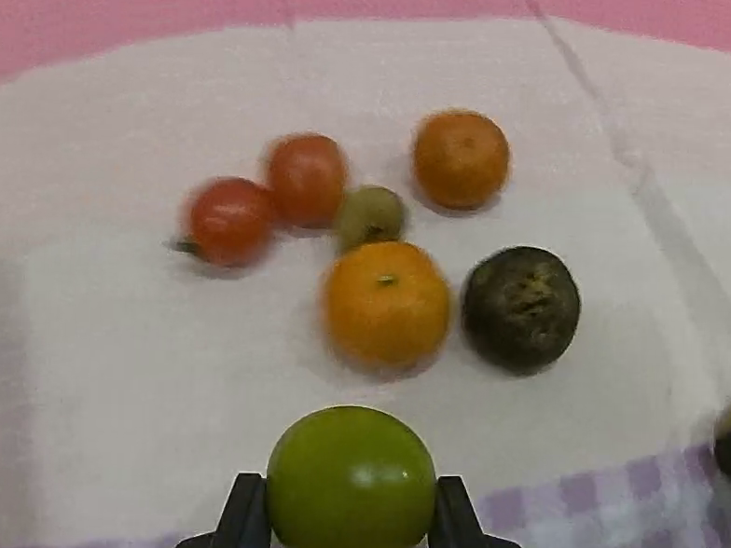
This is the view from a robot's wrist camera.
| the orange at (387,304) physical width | 1.5 inches |
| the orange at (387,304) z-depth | 6.6 inches |
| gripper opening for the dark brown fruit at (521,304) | 1.6 inches |
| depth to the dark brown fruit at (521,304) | 6.9 inches |
